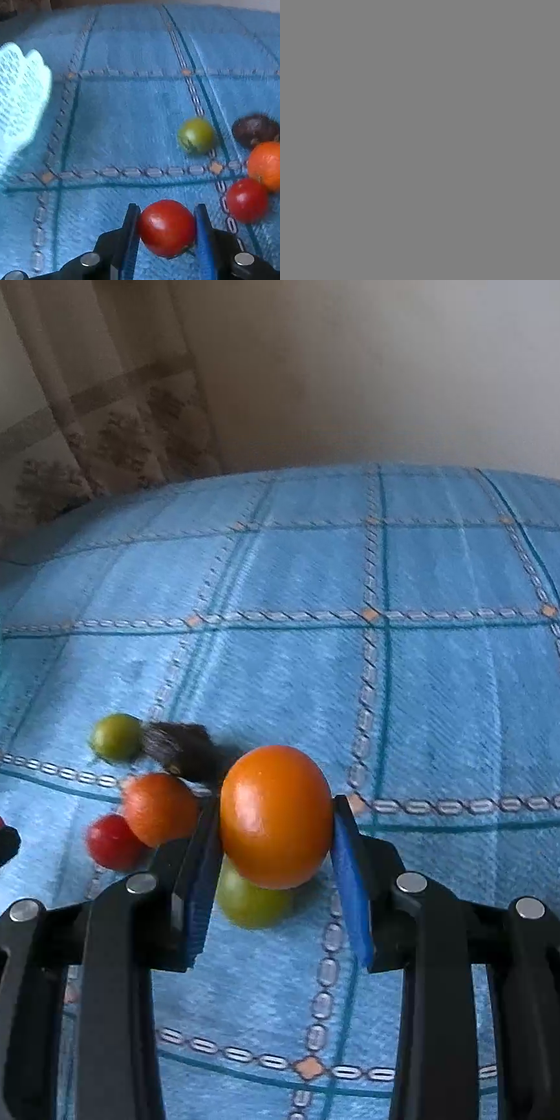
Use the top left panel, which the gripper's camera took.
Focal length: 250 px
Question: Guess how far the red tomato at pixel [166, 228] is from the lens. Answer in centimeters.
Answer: The camera is 10.8 cm from the red tomato at pixel [166, 228].

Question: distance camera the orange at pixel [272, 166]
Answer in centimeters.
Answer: Approximately 16.0 cm.

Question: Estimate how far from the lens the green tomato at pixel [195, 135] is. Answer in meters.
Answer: 0.186 m.

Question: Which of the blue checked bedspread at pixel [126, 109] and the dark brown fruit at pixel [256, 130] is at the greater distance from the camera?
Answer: The more distant is the blue checked bedspread.

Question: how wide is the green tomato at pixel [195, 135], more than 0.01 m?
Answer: Yes

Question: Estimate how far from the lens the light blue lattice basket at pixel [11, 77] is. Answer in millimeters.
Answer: Maybe 201 mm.

